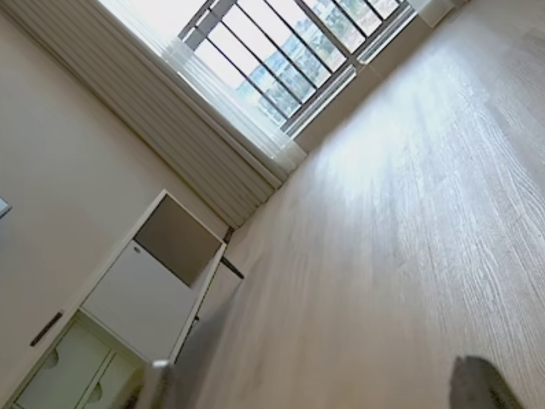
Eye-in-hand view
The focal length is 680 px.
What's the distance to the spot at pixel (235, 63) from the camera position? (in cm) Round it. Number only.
365
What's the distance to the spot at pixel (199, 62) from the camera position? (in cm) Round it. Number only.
362
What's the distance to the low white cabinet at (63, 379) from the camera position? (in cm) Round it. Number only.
171
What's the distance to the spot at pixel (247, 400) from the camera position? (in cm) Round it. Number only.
177
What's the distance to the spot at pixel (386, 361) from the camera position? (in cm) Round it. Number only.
131
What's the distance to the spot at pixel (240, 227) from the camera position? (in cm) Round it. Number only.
374
